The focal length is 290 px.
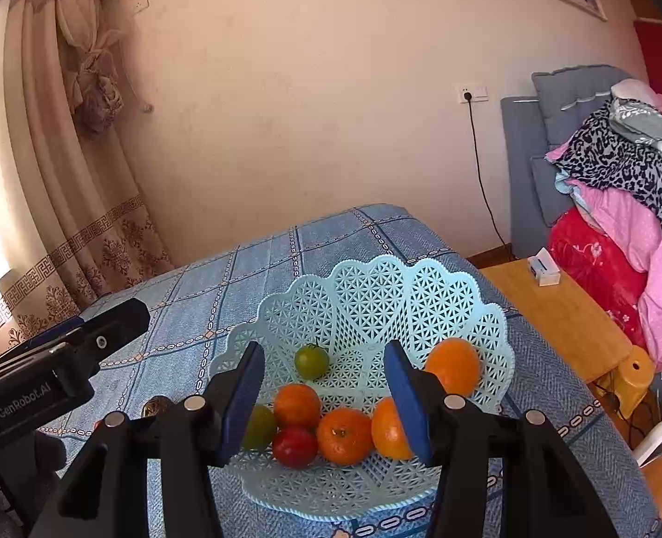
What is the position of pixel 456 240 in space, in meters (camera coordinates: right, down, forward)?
(0.643, -0.147, 1.360)

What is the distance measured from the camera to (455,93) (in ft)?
3.33

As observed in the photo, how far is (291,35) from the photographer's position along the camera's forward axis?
0.84 meters

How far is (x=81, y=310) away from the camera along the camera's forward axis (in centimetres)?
57.7

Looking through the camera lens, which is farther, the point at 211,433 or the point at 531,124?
the point at 531,124

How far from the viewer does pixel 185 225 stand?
114.1 centimetres

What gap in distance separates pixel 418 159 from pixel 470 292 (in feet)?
3.65

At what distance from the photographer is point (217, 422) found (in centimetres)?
6.9

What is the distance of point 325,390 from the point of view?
220mm

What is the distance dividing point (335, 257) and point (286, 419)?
25.0 centimetres

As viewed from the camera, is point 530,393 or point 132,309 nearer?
point 132,309

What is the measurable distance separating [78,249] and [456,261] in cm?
94.5

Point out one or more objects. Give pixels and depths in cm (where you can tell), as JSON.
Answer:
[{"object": "brown fruit", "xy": [158, 405]}, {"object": "small white box", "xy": [543, 270], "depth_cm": 81.0}, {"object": "pale blue lattice basket", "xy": [373, 284], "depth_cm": 26.4}, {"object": "red fruit", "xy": [295, 447], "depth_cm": 15.0}, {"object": "low wooden side table", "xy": [559, 321], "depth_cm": 66.9}, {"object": "yellow stool", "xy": [638, 372]}]

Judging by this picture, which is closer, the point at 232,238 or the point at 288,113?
the point at 288,113

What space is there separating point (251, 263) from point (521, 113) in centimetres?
136.7

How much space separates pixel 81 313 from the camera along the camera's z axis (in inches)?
20.40

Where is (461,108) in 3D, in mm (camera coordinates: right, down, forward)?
(594, -724, 1052)

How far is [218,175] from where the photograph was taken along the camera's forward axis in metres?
1.07
